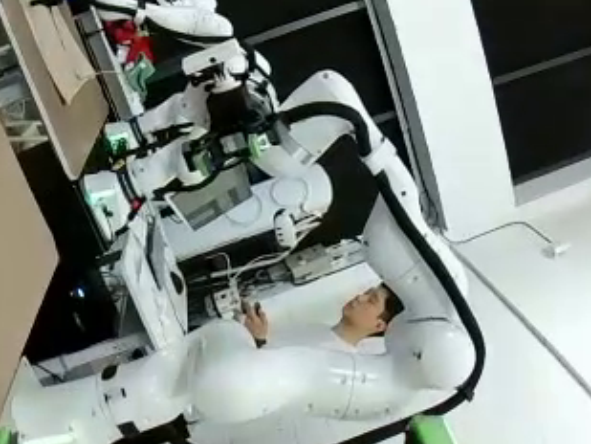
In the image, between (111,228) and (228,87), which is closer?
(228,87)

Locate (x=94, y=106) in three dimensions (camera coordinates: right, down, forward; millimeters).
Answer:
(-758, -447, 2537)

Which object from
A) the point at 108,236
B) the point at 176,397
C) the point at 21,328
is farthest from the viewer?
the point at 108,236

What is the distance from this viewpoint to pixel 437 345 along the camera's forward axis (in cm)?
100.0

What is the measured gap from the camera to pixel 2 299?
80.9 centimetres

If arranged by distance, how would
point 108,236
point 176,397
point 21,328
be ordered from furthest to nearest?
point 108,236 → point 176,397 → point 21,328

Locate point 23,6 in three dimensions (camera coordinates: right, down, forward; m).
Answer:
(-0.807, -0.662, 1.914)

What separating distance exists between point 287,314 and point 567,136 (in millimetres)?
2741

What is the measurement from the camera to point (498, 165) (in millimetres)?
5326

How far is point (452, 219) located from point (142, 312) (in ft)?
12.387

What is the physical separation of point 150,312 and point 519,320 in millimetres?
2671

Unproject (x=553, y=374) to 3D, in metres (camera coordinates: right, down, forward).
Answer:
(1.447, 0.822, 3.606)

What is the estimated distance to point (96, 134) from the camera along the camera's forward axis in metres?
2.418

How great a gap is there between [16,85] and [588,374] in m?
3.139

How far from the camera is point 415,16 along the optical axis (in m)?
4.811

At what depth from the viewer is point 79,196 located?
1.995 metres

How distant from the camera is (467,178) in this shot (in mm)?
5320

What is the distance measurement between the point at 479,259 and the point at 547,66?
5.481 feet

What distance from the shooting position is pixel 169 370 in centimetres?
100.4

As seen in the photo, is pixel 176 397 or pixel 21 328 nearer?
pixel 21 328

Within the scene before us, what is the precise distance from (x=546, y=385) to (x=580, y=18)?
3074 millimetres

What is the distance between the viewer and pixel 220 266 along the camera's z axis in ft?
16.063
